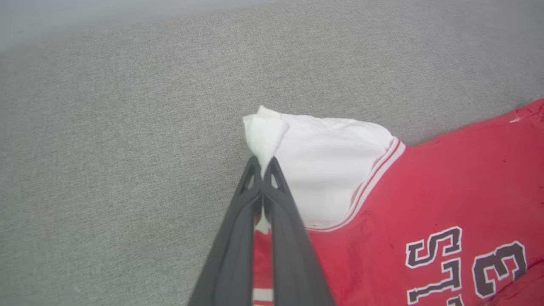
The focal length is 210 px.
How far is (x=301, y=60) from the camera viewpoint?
0.25m

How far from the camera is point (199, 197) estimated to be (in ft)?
0.61

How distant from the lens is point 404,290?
18.3 centimetres

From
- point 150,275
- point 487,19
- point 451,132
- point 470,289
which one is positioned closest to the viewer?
point 150,275

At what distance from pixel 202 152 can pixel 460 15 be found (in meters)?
0.47

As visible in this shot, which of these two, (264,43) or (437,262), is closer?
(437,262)

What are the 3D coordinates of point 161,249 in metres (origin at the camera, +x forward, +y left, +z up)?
(0.169, 0.090, -0.086)

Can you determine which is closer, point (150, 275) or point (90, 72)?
point (150, 275)

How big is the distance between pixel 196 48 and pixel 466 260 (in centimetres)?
37.2

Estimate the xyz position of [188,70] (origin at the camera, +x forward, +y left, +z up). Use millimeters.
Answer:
(232, 92, 85)

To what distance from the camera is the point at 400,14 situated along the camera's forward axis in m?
0.31

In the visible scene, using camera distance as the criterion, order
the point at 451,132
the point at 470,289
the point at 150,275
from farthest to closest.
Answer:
the point at 451,132 > the point at 470,289 > the point at 150,275

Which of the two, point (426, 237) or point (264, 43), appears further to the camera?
point (264, 43)

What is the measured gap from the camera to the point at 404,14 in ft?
1.02

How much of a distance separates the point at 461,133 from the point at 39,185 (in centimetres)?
44.3

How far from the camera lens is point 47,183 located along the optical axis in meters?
0.18

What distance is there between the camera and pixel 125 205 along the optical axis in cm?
17.7

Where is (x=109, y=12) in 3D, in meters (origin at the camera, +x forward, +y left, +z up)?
(0.349, 0.280, 0.234)

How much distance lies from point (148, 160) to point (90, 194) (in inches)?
2.20

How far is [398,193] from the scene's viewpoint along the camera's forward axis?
8.13 inches

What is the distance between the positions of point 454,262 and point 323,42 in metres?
0.28

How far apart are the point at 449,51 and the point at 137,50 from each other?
422mm

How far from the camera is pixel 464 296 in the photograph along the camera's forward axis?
18.8 centimetres
